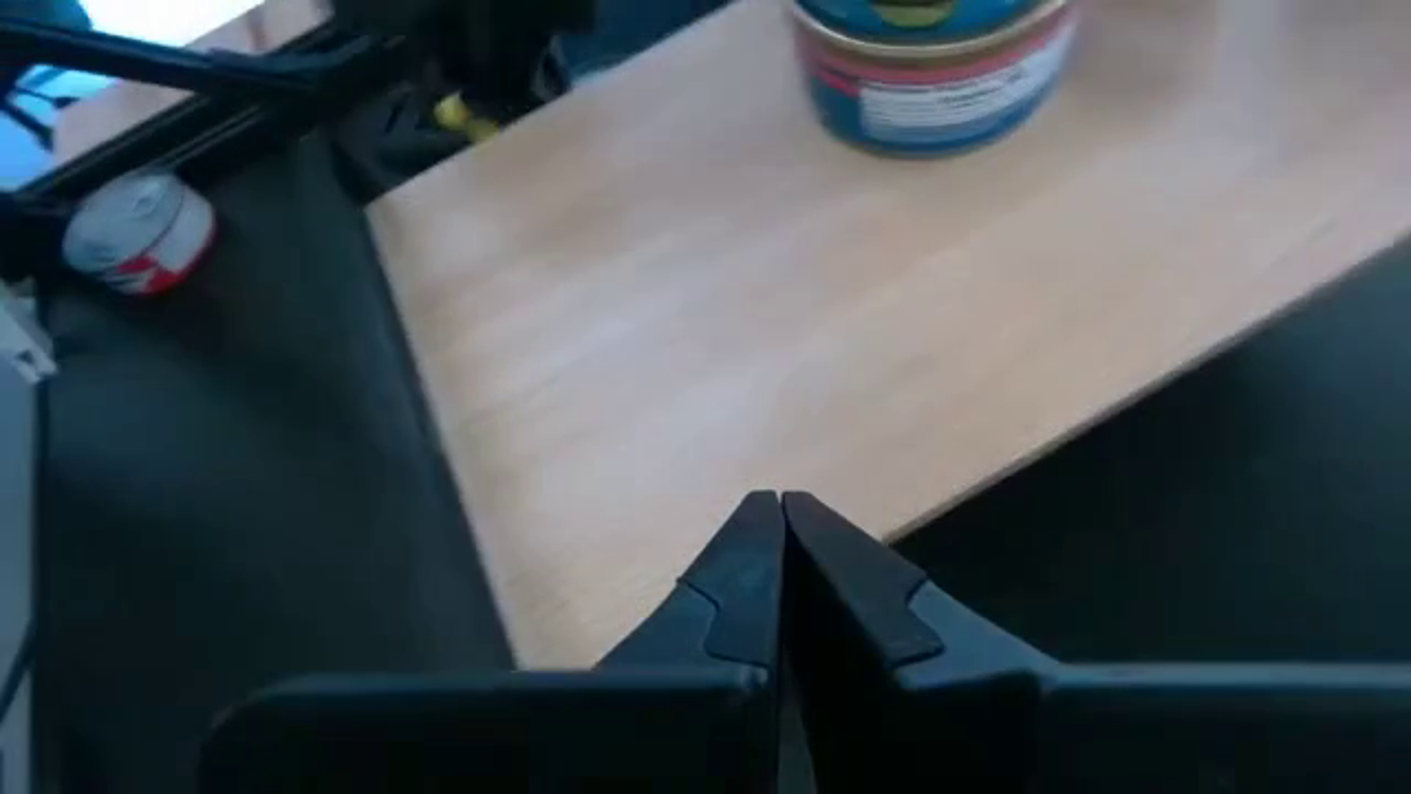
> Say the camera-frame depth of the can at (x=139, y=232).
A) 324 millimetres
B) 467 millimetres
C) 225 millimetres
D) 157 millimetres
B
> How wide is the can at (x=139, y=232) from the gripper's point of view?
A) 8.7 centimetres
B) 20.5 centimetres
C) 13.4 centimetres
A
